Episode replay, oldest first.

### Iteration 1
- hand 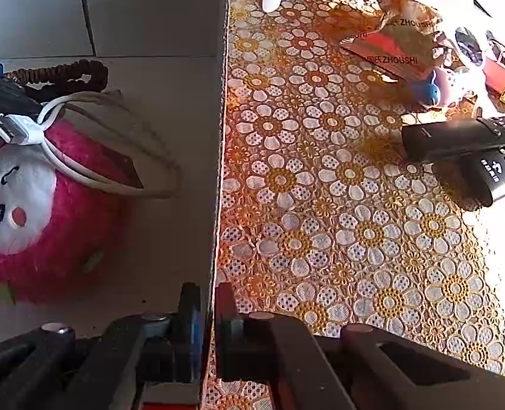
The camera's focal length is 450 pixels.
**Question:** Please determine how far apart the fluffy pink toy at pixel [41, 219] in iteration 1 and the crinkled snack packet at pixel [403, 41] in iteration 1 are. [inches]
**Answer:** 12.3 inches


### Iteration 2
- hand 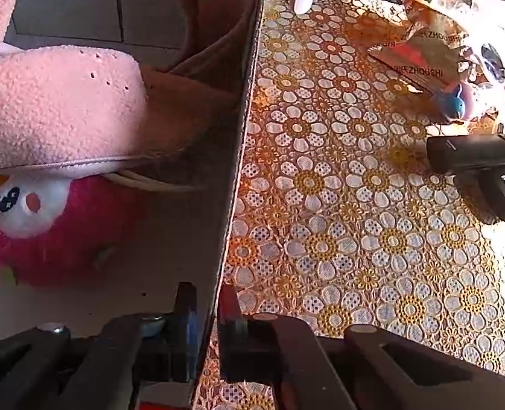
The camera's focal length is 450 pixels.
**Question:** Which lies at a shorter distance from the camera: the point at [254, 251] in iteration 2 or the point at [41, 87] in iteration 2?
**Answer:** the point at [41, 87] in iteration 2


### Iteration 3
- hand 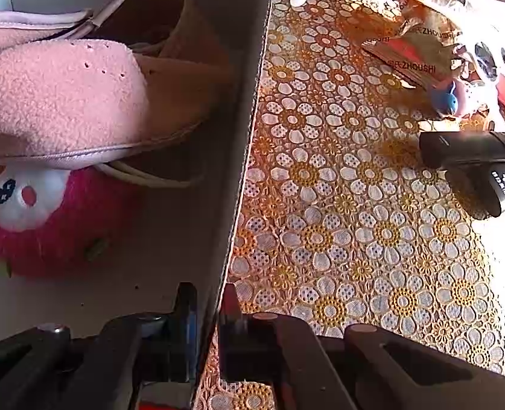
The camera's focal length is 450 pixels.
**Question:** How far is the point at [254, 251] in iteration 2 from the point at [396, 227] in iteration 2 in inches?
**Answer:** 3.7 inches


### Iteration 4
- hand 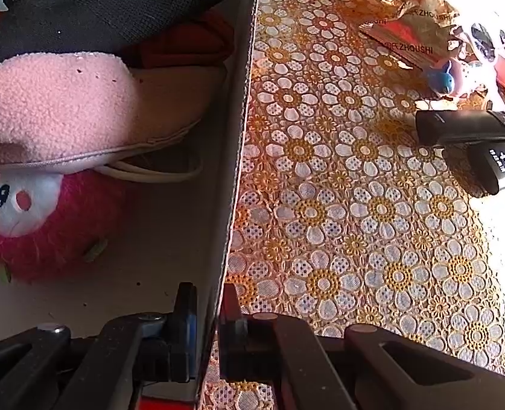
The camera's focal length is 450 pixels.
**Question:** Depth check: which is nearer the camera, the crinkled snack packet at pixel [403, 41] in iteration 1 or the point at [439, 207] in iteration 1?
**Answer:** the point at [439, 207] in iteration 1

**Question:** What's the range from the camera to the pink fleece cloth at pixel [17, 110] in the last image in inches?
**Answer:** 5.9 inches

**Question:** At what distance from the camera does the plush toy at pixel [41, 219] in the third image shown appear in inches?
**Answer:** 6.8 inches

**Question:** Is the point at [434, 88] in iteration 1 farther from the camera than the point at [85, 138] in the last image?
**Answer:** yes

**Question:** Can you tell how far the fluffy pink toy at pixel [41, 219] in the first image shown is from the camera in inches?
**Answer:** 6.9 inches

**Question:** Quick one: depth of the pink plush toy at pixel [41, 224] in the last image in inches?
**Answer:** 6.7 inches

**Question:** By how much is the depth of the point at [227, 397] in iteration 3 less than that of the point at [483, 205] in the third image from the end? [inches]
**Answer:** 3.4 inches

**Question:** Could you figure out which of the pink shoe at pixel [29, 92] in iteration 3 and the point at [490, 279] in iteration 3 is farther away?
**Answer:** the point at [490, 279] in iteration 3

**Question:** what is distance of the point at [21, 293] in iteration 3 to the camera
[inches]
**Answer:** 7.9 inches

